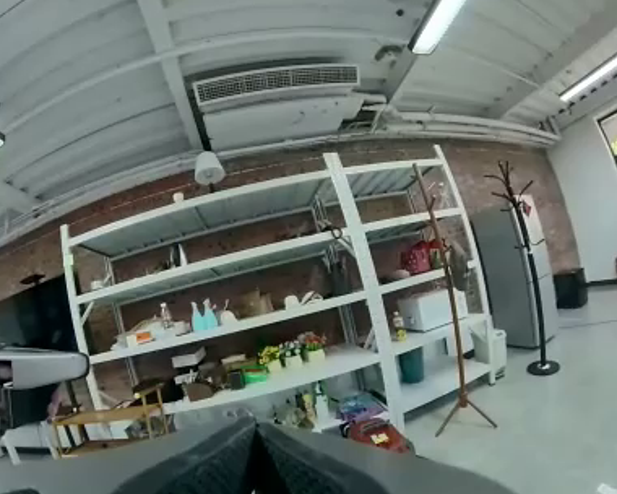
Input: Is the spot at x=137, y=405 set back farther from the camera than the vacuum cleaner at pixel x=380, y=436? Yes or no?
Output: yes
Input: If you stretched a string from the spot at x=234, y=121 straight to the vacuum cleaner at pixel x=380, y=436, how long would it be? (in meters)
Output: about 2.259 m
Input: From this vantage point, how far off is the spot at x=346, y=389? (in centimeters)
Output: about 196.6 cm
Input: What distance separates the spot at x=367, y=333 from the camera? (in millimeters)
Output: about 2152 mm
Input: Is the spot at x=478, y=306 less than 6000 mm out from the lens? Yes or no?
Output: yes
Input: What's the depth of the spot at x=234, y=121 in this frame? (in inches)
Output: about 73.7 in
